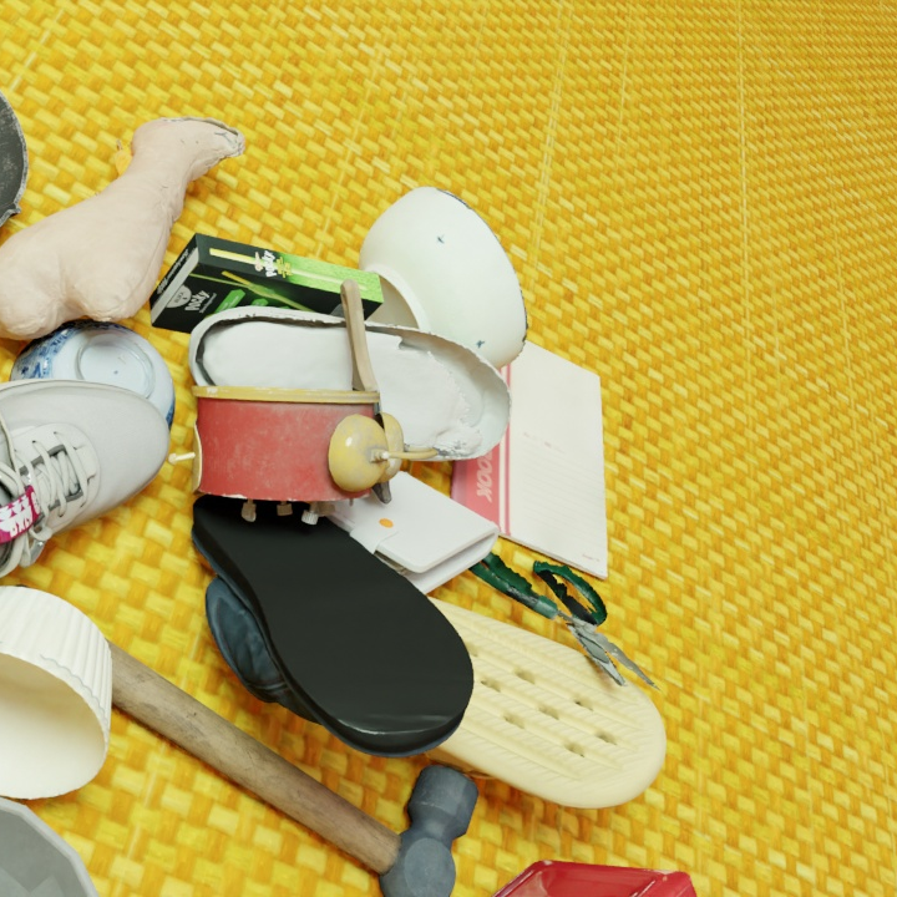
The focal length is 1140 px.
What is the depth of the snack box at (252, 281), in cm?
82.4
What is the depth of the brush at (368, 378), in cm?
76.9
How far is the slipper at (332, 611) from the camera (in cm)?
67.1
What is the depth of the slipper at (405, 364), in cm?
81.9
